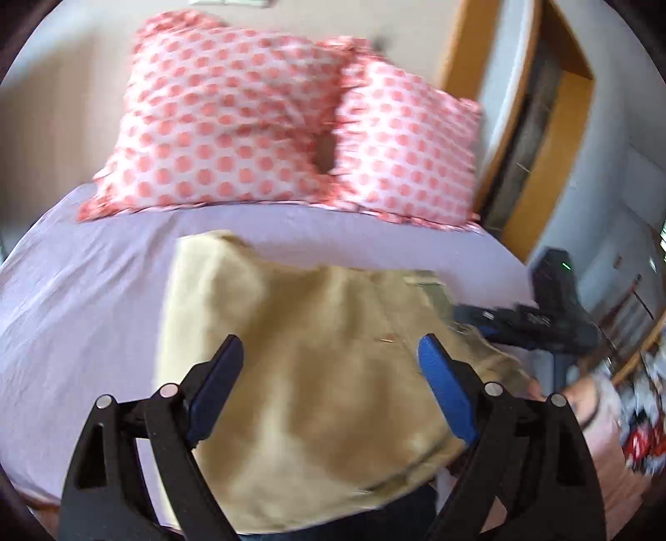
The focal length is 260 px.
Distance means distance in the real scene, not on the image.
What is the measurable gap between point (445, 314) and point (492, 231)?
1.704 metres

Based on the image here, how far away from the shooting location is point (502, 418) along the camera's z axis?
53 millimetres

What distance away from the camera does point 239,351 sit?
0.332ft

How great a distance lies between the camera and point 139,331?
0.572 feet

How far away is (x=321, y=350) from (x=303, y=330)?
0.023 m

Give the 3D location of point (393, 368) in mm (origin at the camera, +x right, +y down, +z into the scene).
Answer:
(51, 81, 199)

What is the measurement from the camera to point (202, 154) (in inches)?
13.45

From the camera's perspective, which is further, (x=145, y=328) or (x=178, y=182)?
(x=178, y=182)

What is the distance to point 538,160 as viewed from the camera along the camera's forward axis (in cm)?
119.0

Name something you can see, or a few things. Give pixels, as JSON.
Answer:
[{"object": "lilac bed sheet", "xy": [83, 291]}]

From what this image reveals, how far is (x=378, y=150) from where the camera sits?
479 millimetres

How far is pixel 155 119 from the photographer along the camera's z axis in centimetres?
29.1

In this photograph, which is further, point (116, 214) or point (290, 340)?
point (116, 214)

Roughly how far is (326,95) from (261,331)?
504mm

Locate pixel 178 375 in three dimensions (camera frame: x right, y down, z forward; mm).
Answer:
(-108, 73, 145)

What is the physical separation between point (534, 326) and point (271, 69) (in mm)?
545

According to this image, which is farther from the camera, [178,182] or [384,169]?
[384,169]

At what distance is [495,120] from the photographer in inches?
25.43
